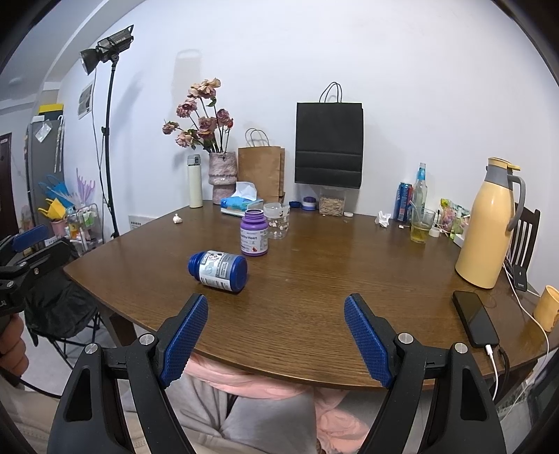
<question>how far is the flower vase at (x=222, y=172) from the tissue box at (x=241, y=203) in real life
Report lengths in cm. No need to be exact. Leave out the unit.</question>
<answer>23</answer>
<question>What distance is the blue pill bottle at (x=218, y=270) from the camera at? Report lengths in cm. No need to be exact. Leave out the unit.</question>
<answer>33</answer>
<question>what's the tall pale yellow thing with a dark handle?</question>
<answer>a thermos jug</answer>
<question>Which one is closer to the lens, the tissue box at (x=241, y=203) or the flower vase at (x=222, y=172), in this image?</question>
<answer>tissue box</answer>
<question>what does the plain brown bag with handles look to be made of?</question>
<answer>paper</answer>
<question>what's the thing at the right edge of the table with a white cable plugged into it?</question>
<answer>a black phone</answer>
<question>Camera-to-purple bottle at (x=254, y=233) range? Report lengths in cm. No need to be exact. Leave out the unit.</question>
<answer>46</answer>
